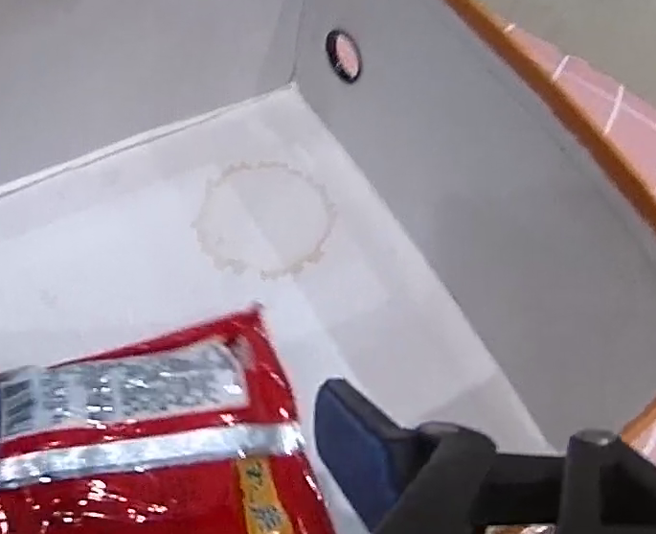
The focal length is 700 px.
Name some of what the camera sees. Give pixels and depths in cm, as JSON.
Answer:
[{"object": "red bag", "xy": [151, 458], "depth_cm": 21.1}, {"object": "box", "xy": [639, 246], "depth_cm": 19.2}]

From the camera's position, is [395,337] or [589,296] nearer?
[589,296]

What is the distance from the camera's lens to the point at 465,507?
8.0 centimetres

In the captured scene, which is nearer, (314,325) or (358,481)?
(358,481)

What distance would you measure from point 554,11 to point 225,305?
0.964 ft

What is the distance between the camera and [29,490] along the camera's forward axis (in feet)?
0.647

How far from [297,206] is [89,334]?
0.332ft

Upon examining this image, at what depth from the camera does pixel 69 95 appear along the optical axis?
26.2 cm

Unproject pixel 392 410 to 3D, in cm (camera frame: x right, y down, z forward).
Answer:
(2.5, 5.3, 26.2)

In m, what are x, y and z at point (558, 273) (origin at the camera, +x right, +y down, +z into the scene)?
(0.076, 0.003, 0.227)

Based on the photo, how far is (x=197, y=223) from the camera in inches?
11.39

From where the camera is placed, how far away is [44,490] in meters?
0.198

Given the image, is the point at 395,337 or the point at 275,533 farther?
the point at 395,337

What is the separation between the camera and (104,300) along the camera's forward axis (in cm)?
26.5

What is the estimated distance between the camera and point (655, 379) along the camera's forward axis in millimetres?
200

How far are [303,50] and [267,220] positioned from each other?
0.080m

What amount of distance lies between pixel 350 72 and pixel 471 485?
23.4 centimetres

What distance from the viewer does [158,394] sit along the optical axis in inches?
8.79
